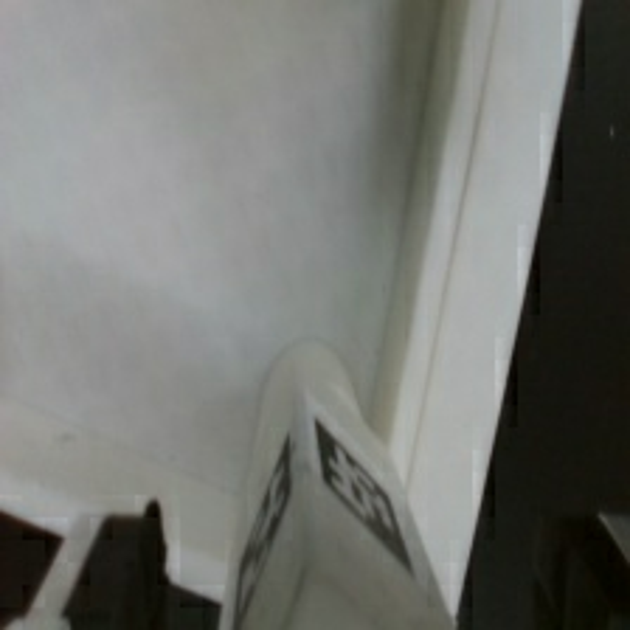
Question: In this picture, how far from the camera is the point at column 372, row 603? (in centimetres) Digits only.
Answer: 6.1

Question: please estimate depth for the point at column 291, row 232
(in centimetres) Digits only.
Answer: 13.8

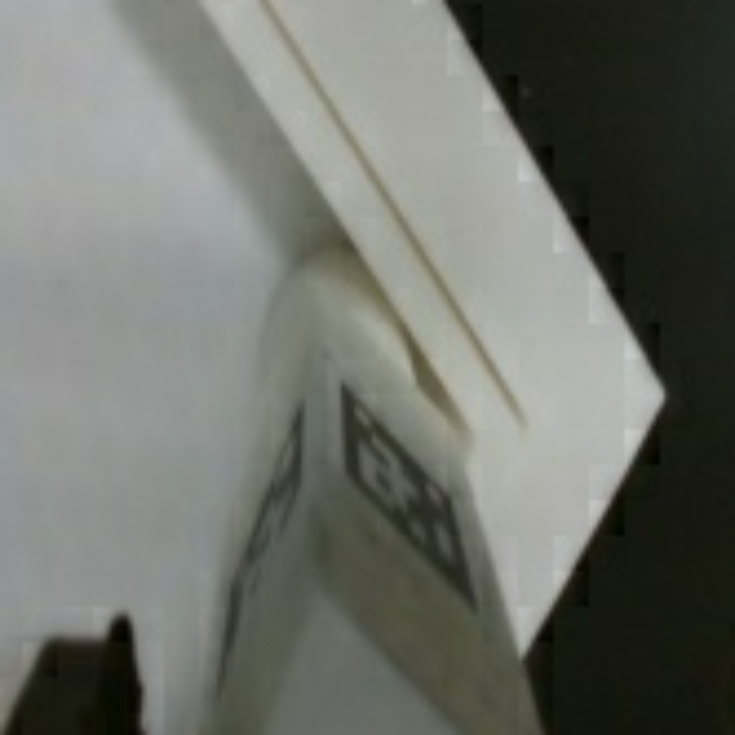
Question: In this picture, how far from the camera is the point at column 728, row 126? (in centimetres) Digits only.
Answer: 15.6

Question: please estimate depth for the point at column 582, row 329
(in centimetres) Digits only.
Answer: 13.1

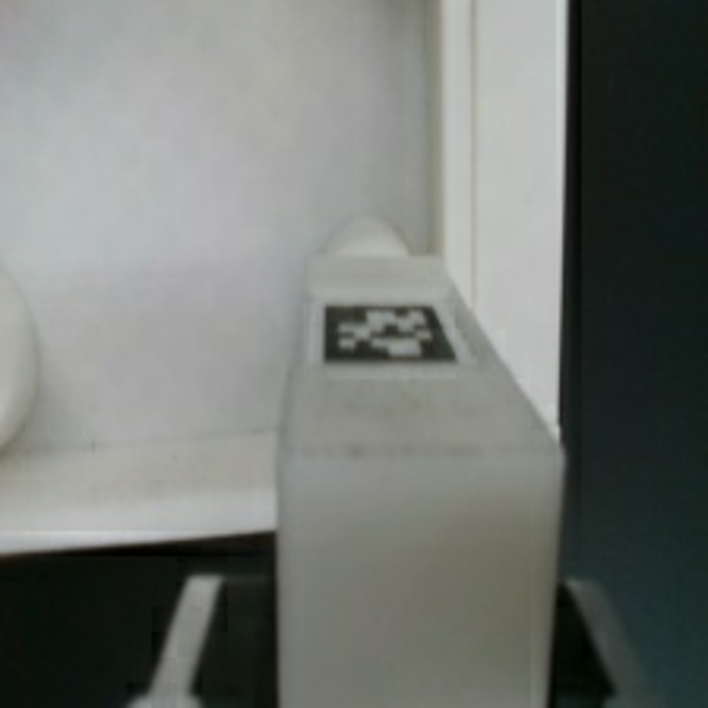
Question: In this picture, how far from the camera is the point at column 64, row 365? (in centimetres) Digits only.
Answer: 15.1

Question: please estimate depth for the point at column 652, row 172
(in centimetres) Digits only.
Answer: 14.6

